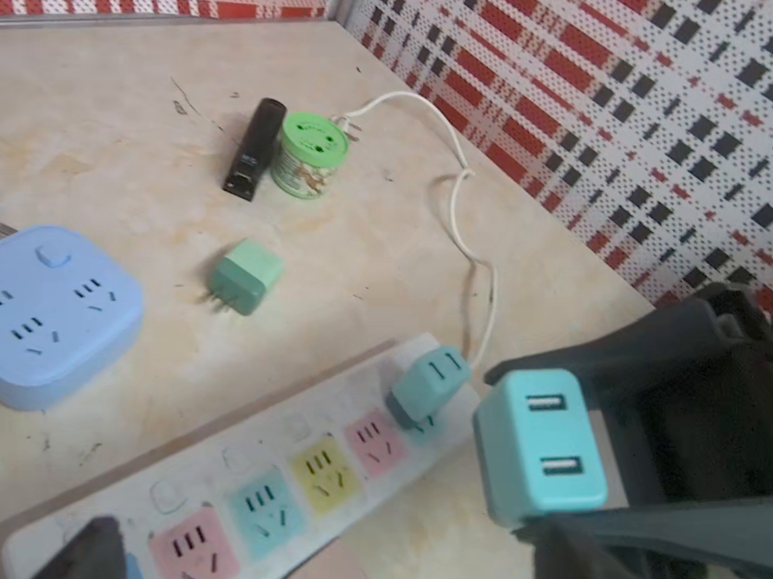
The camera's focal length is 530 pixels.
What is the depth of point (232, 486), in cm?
28.8
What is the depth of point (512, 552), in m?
0.357
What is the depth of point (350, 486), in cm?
31.3
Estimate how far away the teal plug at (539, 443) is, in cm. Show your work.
True span ≈ 3.6 cm
Edge pixels: (479, 458), (592, 430)
Span in pixels = √((592 - 479)² + (458 - 430)²) = 116 px
Depth = focal length × true span / span in pixels = 530 × 3.6 / 116 = 16.4 cm
